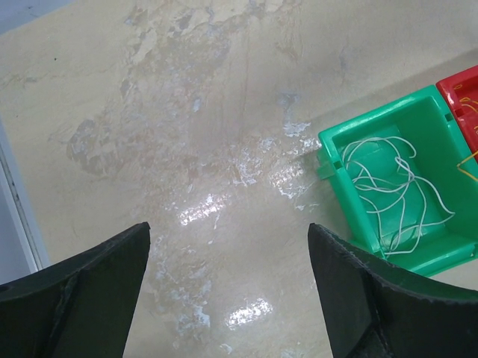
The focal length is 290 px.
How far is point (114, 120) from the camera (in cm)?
36.7
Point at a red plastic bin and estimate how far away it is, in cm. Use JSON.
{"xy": [458, 89], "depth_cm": 28.9}
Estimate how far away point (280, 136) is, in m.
0.352
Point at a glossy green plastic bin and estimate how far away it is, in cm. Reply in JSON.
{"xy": [420, 118], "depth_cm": 29.0}
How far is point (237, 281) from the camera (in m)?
0.341
